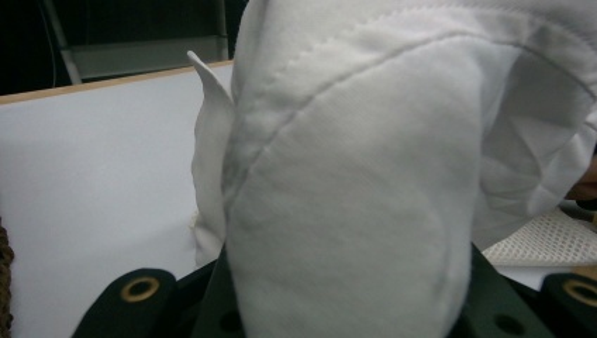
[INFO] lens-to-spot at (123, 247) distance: 0.206 m
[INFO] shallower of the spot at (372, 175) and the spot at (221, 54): the spot at (372, 175)
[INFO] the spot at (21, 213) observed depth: 0.221 m
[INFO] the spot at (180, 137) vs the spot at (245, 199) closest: the spot at (245, 199)
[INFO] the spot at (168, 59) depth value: 1.595 m
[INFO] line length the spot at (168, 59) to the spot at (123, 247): 1.625 m
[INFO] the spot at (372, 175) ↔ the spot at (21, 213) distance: 0.274 m
